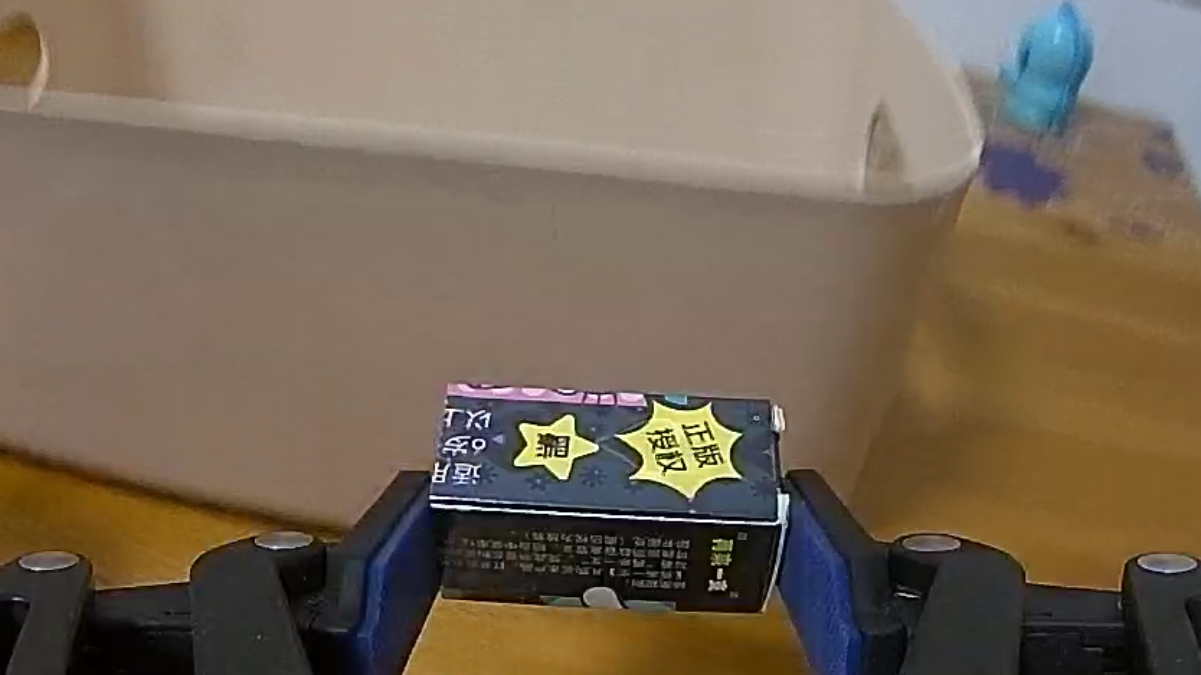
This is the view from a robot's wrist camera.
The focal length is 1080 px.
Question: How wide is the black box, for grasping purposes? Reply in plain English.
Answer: The physical width of the black box comes out to 28mm.

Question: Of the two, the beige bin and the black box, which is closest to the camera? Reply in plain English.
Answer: When the beige bin and the black box are compared by distance to the camera, the closer is the black box.

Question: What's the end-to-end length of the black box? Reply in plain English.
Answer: Based on the photo, the length of the black box is estimated at 44mm.

